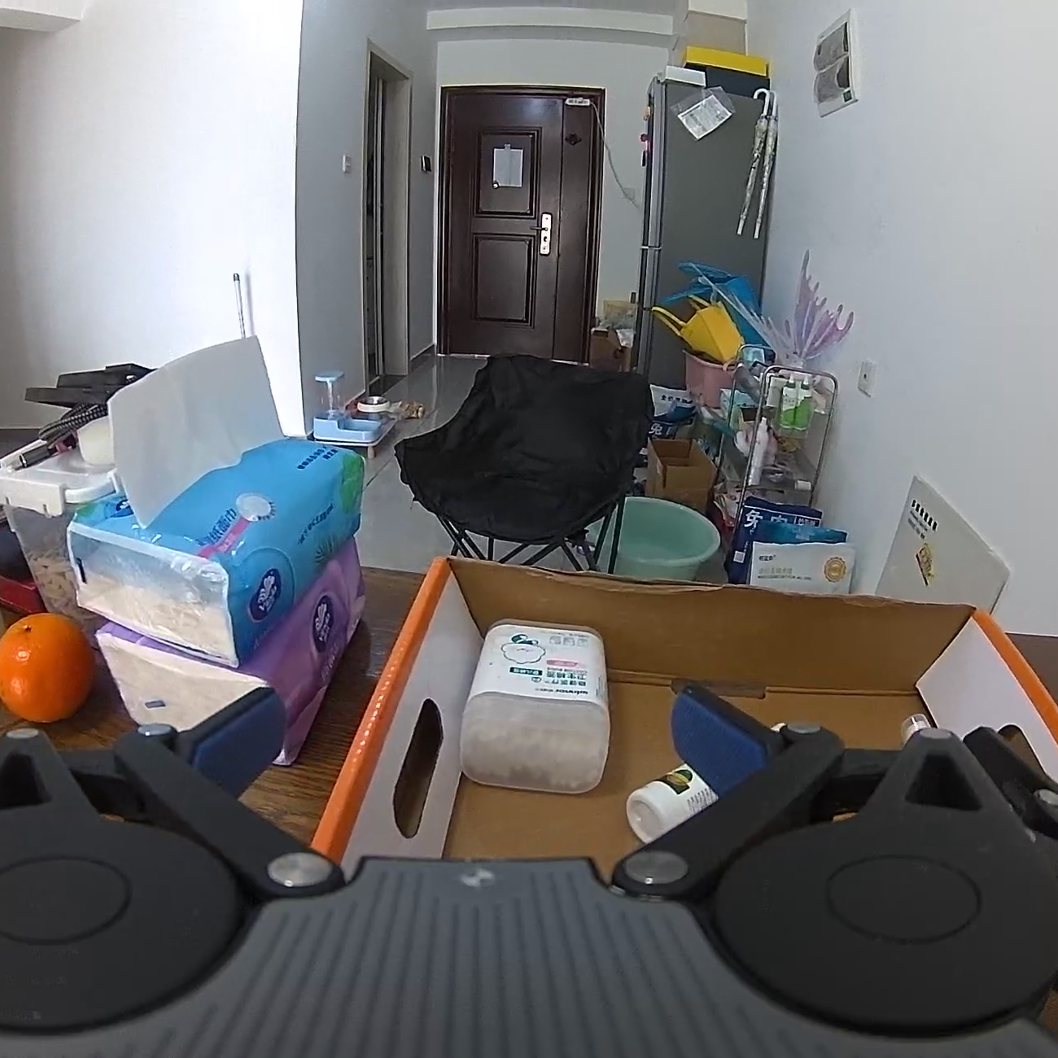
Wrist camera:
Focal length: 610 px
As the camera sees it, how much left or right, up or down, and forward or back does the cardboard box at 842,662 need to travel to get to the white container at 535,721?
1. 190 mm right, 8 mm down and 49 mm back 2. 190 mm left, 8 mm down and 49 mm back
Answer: 2
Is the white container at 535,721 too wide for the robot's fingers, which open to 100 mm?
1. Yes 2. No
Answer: 2
